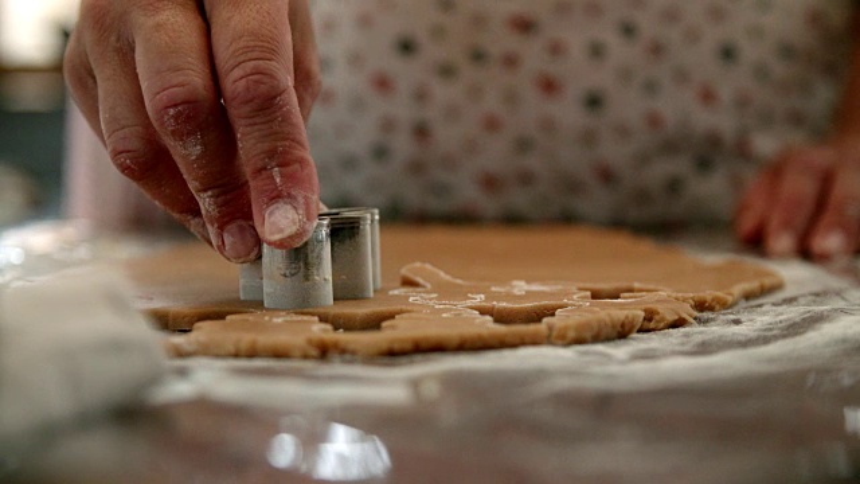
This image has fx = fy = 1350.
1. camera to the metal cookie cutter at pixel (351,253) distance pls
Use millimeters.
Maybe 413 millimeters.
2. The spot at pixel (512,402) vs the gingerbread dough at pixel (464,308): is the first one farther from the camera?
No.
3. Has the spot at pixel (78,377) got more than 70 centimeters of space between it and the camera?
No.
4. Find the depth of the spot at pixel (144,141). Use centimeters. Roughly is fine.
Roughly 42 centimeters.
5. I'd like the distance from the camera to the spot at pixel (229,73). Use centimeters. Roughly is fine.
Roughly 39 centimeters.
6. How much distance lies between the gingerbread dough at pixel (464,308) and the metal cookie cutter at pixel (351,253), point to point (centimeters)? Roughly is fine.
My estimate is 4 centimeters.
